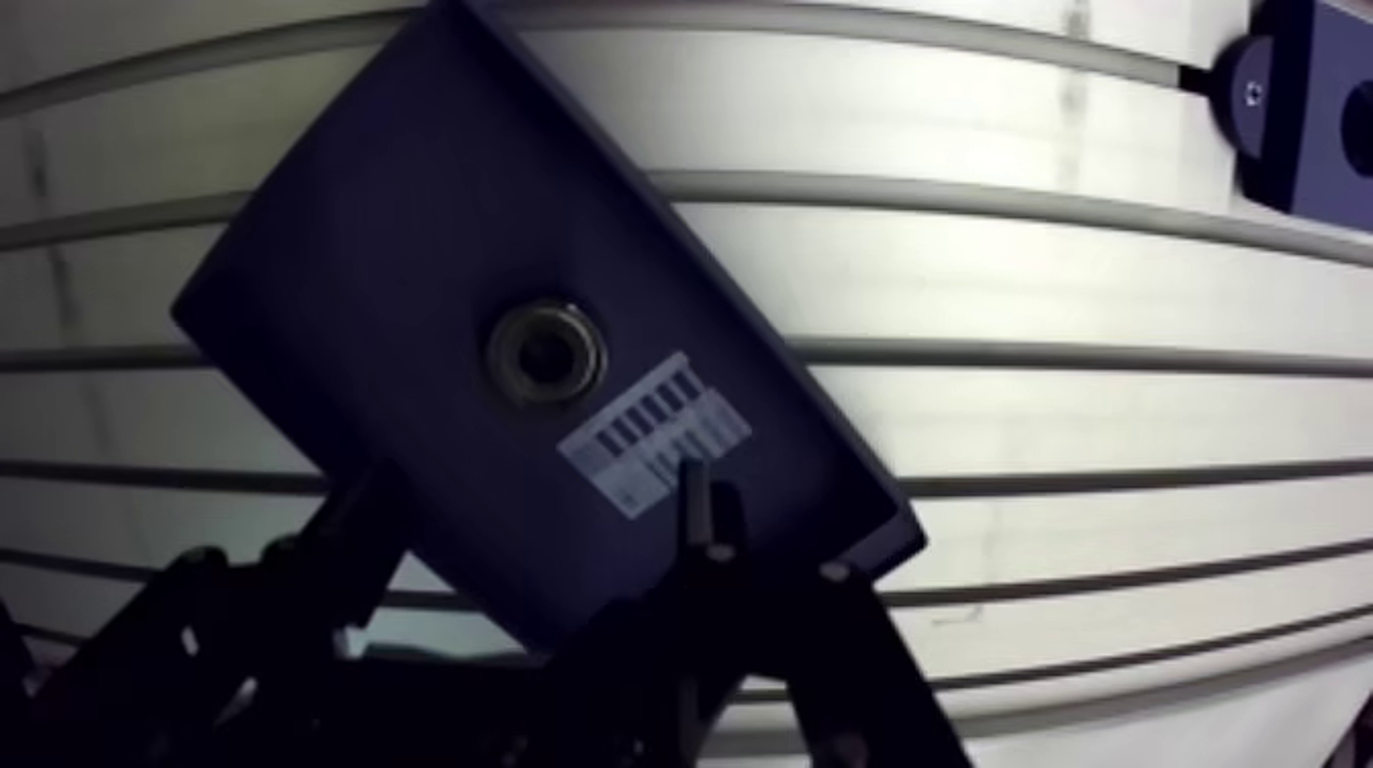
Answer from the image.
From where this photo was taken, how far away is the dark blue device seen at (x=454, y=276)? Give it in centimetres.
22.1
